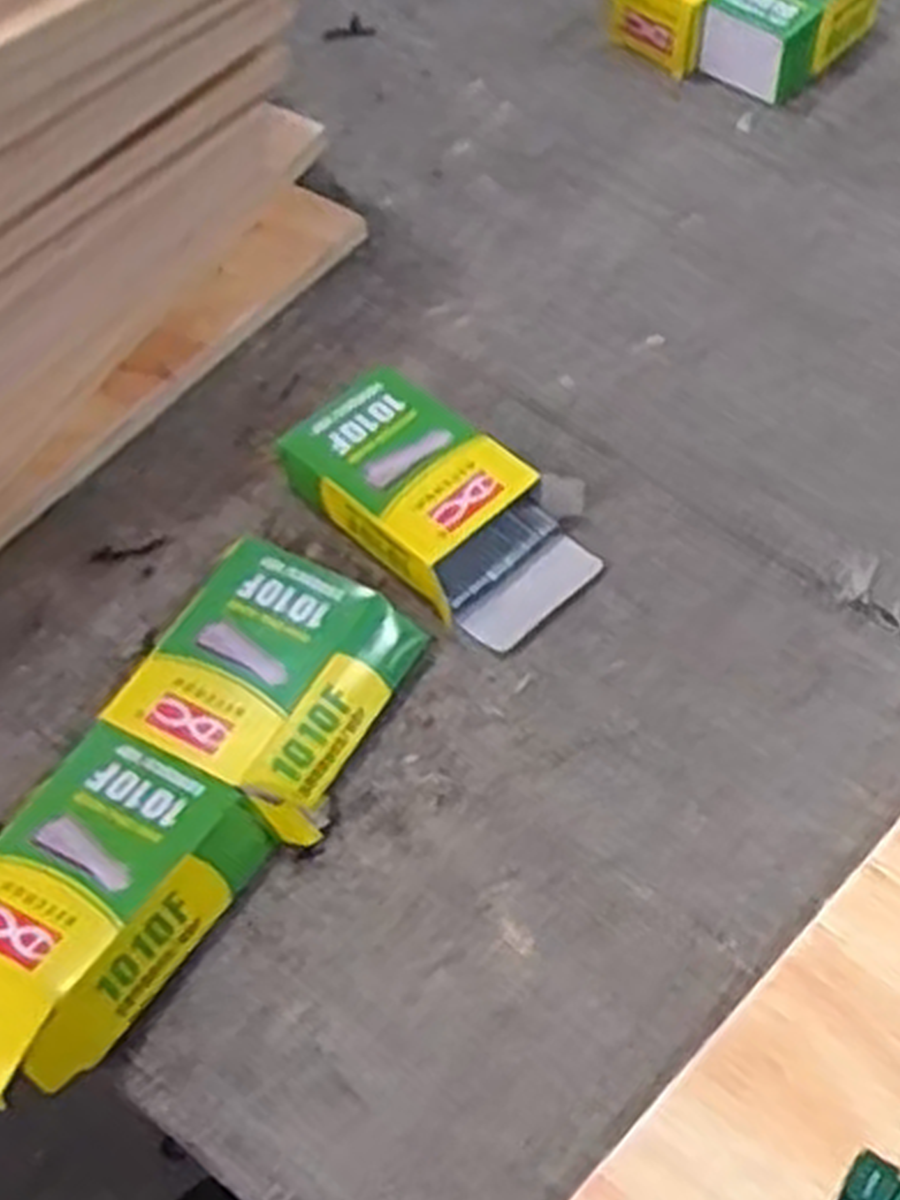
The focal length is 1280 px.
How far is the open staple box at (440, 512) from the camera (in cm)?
62.7
